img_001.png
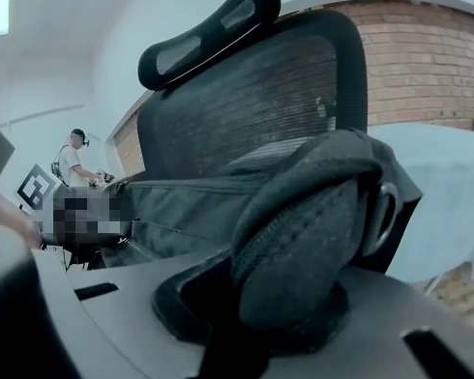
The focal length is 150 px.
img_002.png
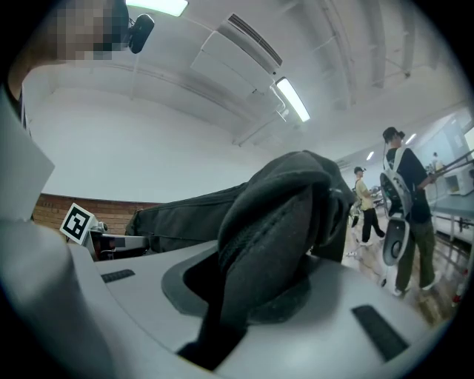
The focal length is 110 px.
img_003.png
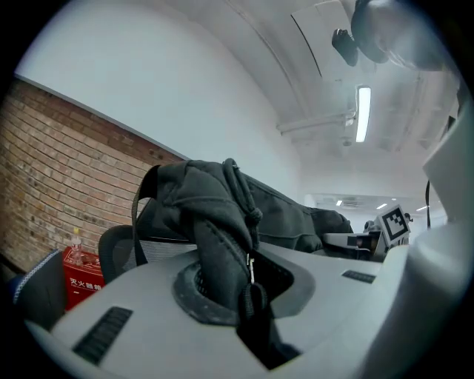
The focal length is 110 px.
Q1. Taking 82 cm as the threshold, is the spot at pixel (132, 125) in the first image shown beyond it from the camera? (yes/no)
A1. yes

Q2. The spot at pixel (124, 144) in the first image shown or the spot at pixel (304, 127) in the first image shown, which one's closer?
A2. the spot at pixel (304, 127) in the first image shown

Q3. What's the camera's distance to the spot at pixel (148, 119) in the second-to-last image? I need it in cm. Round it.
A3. approximately 120 cm

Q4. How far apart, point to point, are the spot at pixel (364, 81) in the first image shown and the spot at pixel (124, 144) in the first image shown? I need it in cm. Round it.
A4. approximately 231 cm

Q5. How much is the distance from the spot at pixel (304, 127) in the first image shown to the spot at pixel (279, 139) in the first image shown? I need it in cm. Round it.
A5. approximately 4 cm

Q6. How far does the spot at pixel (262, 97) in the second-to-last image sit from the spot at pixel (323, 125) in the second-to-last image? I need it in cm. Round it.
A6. approximately 187 cm

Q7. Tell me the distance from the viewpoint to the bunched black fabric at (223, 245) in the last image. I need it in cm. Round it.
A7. approximately 7 cm

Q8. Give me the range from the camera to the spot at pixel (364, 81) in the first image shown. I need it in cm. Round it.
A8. approximately 11 cm

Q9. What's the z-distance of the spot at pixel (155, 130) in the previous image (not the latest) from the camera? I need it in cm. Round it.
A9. approximately 125 cm

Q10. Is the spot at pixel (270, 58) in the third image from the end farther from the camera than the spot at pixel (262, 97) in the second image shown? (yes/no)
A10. no

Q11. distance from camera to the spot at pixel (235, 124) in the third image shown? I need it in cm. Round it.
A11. approximately 104 cm

